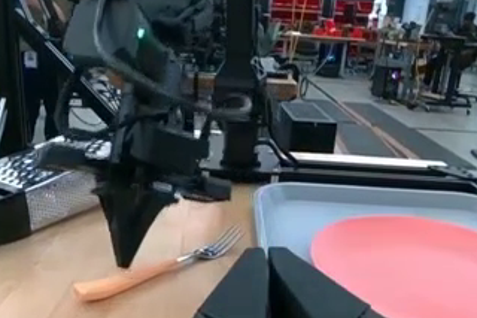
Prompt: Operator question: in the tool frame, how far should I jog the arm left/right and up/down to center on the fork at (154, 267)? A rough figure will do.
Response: 9 centimeters left, then 19 centimeters down

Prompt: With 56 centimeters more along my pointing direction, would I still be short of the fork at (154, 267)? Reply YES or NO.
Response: NO

